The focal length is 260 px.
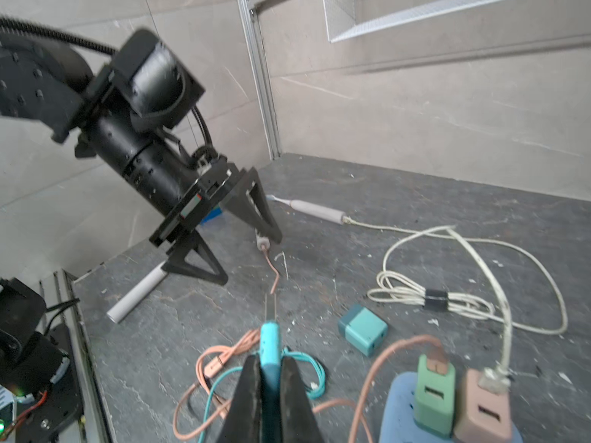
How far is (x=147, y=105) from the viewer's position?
0.218 m

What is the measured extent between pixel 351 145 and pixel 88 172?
2.221 feet

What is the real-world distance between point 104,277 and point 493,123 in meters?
0.834

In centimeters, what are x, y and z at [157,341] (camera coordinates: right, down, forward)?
(-21.1, 17.1, 37.1)

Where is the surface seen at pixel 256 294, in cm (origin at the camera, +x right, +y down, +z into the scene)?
(-6.7, 11.1, 41.5)

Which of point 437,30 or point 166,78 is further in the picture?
point 437,30

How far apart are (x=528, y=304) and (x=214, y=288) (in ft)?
1.441

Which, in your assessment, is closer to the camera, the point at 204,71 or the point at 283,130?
the point at 204,71

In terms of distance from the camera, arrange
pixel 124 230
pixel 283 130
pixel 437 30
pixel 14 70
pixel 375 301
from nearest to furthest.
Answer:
pixel 14 70, pixel 375 301, pixel 437 30, pixel 124 230, pixel 283 130

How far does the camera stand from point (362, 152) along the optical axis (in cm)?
73.3

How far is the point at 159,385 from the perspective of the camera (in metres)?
0.318

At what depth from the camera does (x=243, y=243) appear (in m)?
0.525

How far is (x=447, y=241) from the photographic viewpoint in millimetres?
443

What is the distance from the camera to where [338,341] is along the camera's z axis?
33.4 centimetres

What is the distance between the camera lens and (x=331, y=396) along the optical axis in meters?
0.287

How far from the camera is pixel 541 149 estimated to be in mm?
493

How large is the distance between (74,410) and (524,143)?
804 millimetres
